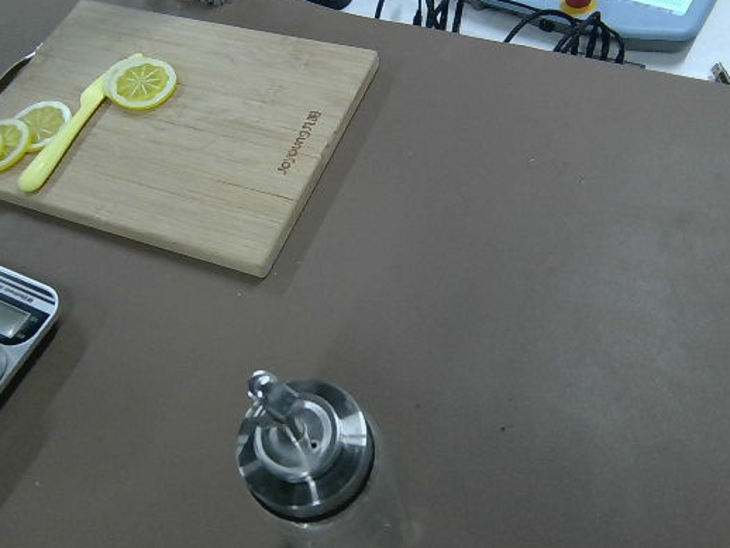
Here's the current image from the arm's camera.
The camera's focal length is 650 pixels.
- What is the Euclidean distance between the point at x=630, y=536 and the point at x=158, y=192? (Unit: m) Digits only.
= 0.410
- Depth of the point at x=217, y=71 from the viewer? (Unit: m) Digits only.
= 0.588
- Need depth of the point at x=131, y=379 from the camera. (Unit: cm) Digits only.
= 45.1
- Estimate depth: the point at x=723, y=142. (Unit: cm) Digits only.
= 50.5
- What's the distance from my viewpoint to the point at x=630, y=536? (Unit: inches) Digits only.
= 14.4
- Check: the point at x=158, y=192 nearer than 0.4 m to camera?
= no
